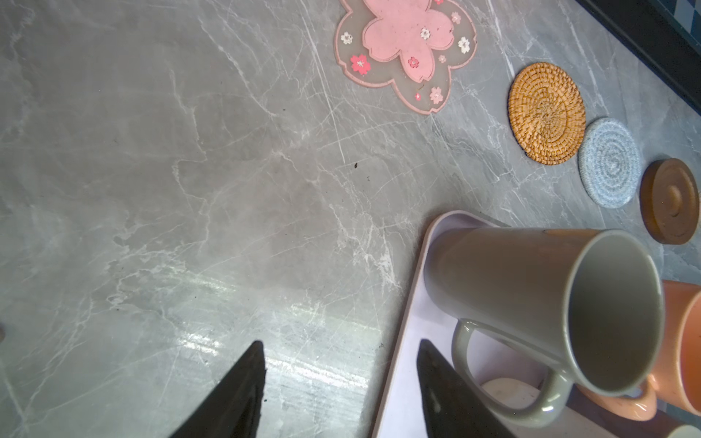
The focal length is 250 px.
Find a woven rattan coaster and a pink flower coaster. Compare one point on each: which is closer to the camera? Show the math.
Woven rattan coaster: pixel (546, 104), depth ≈ 27.6 cm
Pink flower coaster: pixel (402, 41), depth ≈ 23.0 cm
Depths: 23.0 < 27.6
Closer to the camera: pink flower coaster
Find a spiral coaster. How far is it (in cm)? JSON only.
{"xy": [609, 154], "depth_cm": 30.1}
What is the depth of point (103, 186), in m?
0.165
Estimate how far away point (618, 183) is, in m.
0.304
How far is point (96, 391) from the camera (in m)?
0.161
